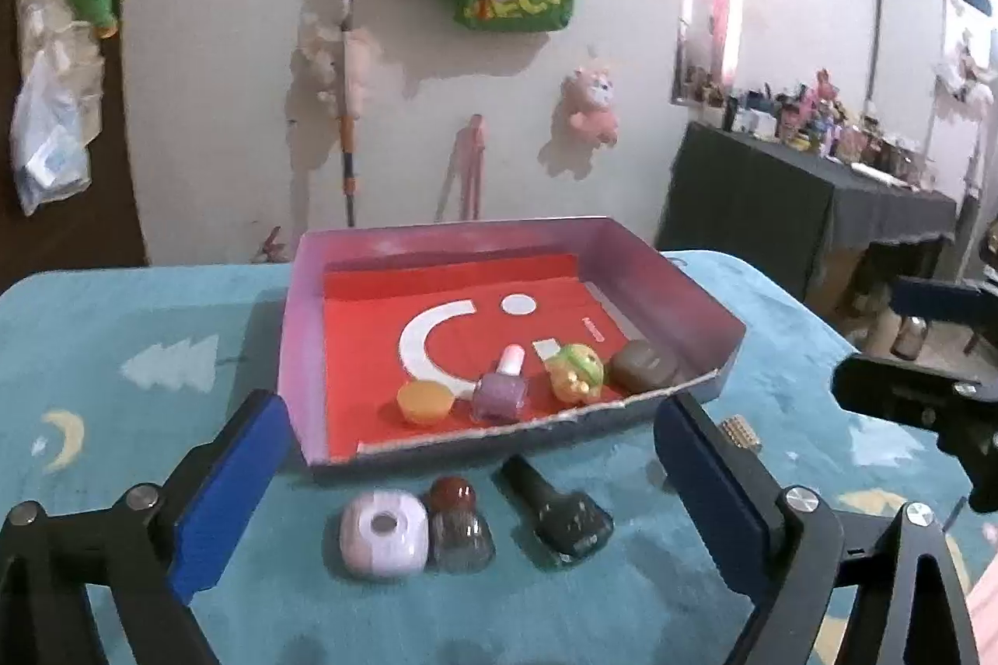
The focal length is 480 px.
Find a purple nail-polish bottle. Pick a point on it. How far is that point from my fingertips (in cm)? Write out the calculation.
Where the fingertips would meet: at (467, 388), depth ≈ 13.1 cm
Purple nail-polish bottle: at (500, 390), depth ≈ 31.0 cm
Forward = object depth - fingertip depth = 31.0 - 13.1 = 17.9 cm
Right of the fingertips ≈ 2.2 cm
Down from the fingertips ≈ 4.9 cm
Total distance = sqrt(forward^2 + right^2 + down^2) = sqrt(17.9^2 + 2.2^2 + 4.9^2) = 18.7 cm
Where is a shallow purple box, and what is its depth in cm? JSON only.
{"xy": [643, 291], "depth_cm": 43.6}
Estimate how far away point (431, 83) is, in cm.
129.2
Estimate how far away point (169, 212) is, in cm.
126.7
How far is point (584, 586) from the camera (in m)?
0.201
